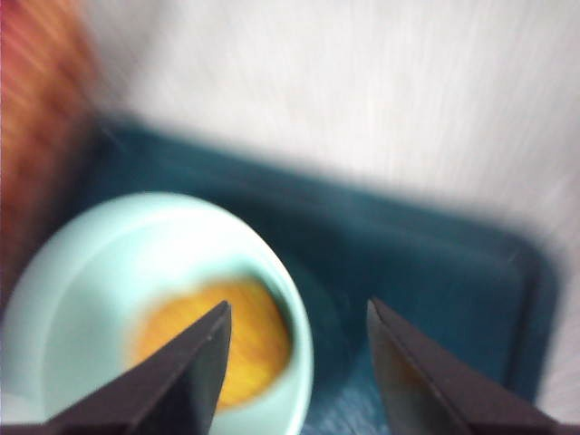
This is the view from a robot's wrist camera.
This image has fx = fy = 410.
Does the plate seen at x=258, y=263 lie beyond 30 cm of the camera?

no

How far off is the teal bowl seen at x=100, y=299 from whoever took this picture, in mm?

194

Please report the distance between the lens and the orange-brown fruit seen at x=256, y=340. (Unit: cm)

18.6

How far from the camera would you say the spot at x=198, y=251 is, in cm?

20.2

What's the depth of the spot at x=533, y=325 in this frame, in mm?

189

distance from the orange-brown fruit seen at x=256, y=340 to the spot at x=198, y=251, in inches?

2.0

